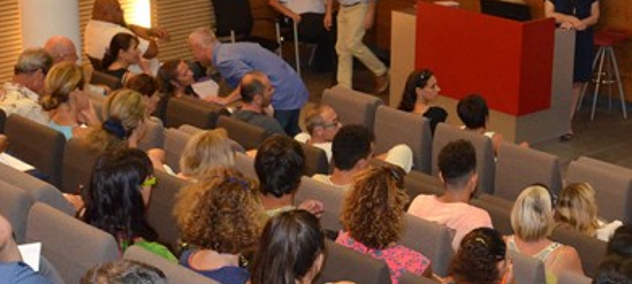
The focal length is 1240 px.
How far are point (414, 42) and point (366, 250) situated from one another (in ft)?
21.2

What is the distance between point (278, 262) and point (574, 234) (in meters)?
2.30

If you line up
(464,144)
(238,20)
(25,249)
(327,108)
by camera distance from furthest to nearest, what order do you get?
(238,20) → (327,108) → (464,144) → (25,249)

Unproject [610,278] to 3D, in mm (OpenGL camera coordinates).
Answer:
(1108, -514, -4641)

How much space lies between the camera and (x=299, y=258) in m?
4.40

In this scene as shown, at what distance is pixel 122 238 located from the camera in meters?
5.23

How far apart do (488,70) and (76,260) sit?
6.68 metres

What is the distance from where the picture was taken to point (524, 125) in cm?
1087

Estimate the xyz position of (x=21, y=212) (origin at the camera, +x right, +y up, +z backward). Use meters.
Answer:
(-1.27, -0.30, -5.40)

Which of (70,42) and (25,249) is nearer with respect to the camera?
(25,249)

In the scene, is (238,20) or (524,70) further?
(238,20)

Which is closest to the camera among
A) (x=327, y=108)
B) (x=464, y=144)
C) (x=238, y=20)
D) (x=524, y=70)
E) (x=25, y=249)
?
(x=25, y=249)

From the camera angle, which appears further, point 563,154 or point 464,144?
point 563,154

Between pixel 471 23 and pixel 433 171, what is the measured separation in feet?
9.99

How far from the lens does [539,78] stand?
10.8m

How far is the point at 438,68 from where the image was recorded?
11.5 meters

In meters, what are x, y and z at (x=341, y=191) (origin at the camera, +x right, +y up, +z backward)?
(0.13, -0.25, -6.28)

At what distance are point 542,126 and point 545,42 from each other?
2.56 feet

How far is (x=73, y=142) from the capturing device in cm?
702

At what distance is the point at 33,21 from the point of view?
10.3 meters

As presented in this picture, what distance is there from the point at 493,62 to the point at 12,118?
4.83 meters

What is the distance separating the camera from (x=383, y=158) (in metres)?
7.77

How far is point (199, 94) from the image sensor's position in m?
9.80
